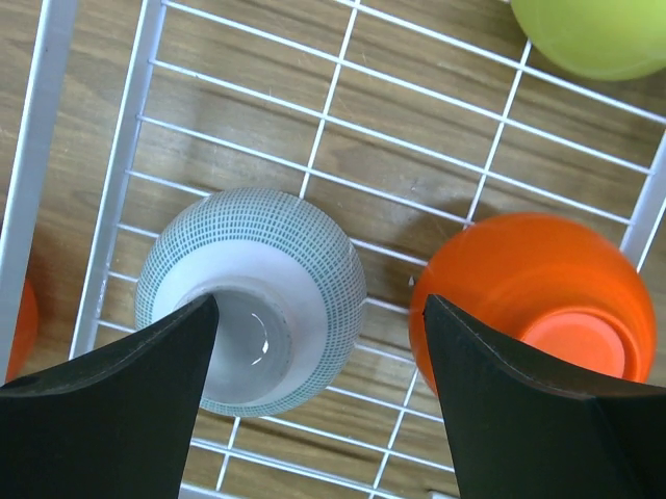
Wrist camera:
Q1. Sideways move to line up with the glossy orange bowl near <537, 276>, please.
(A) 8.7 centimetres left
(B) 8.7 centimetres right
A1. B

Q2. Sideways move to line up with the glossy lime-green bowl near <597, 38>, please.
(A) 11.7 centimetres left
(B) 11.7 centimetres right
A2. B

Q3. Sideways move to line up with the patterned bowl near <281, 269>, please.
A3. 1.6 centimetres left

Q4. In the approach direction, what's the distance between the fingertips and the glossy lime-green bowl near <597, 38>?
(A) 18.2 centimetres
(B) 9.6 centimetres
(C) 5.0 centimetres
A4. B

Q5. Still short of the glossy orange bowl near <537, 276> after the jaws advance 4 centimetres straight ahead?
(A) No
(B) Yes
A5. A

Q6. Is the patterned bowl near <281, 269> still farther away than 0.9 centimetres along the line the tool tip is pointing?
(A) Yes
(B) No
A6. A

